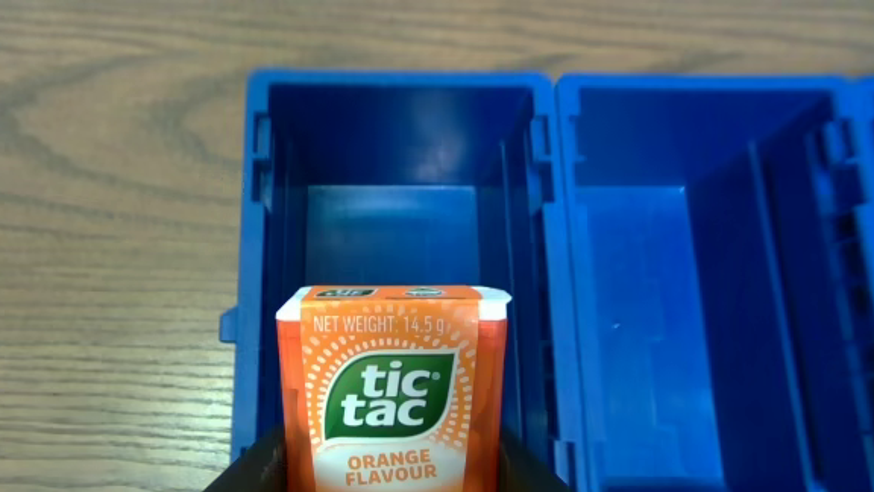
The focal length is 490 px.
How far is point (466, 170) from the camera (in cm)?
22.0
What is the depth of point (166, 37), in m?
0.257
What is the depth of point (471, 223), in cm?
23.3
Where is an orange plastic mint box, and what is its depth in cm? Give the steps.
Position in the image: (390, 350)
Endpoints: (286, 416), (499, 416)
Span in the image = 499 − 286 = 213 px
Real span ≈ 3.6 cm
Distance = focal length × real span / span in the image = 490 × 3.6 / 213 = 8.3 cm
